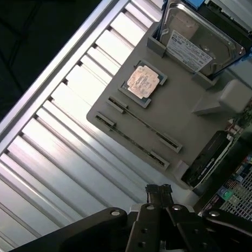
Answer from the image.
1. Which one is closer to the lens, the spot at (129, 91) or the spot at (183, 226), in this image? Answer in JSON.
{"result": "spot at (183, 226)"}
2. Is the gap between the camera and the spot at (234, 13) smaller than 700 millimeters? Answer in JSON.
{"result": true}
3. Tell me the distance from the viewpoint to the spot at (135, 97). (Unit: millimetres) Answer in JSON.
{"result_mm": 352}
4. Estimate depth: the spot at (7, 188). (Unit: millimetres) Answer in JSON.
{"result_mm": 387}
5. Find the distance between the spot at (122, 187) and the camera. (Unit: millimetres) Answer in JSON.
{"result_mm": 372}
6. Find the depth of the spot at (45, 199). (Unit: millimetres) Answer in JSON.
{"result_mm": 382}
